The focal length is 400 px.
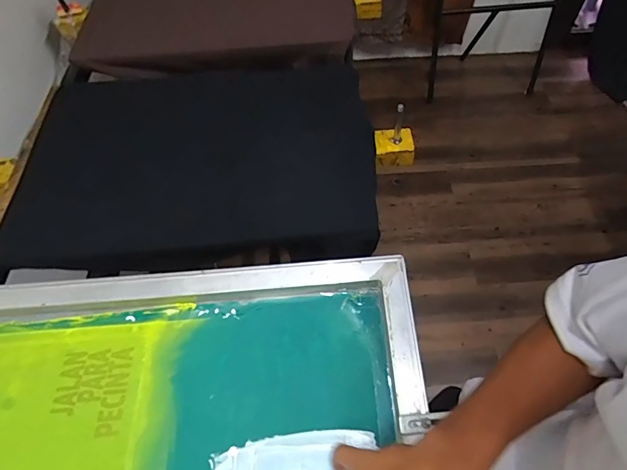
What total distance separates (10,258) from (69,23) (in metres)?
0.641

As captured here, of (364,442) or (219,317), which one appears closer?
(364,442)

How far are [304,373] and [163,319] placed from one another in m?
0.208

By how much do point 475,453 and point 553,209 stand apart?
168.7 cm

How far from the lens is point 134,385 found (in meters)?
0.518

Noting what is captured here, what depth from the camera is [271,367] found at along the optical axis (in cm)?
51.0

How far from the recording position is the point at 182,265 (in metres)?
0.681

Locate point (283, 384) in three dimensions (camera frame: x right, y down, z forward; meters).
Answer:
(-0.036, 0.186, 0.500)

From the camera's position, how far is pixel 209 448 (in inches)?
18.65

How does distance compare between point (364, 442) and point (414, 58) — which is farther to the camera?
point (414, 58)

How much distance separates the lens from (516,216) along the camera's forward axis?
5.148 ft

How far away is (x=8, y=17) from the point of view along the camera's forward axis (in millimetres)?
1061

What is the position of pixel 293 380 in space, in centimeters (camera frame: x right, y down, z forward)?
(-2.3, 18.2, 50.1)

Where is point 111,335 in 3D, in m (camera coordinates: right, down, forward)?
(-0.263, 0.133, 0.556)

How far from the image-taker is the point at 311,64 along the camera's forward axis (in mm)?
903

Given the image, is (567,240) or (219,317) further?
(567,240)

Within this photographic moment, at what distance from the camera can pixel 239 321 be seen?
21.42 inches

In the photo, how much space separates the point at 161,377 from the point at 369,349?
26.3cm

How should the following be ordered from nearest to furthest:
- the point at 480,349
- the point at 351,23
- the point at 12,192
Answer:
the point at 12,192 < the point at 351,23 < the point at 480,349

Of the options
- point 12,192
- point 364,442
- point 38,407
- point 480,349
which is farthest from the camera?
point 480,349

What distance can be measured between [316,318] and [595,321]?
32.7 cm

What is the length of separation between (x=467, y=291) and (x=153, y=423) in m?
1.200

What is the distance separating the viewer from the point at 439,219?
5.213 feet
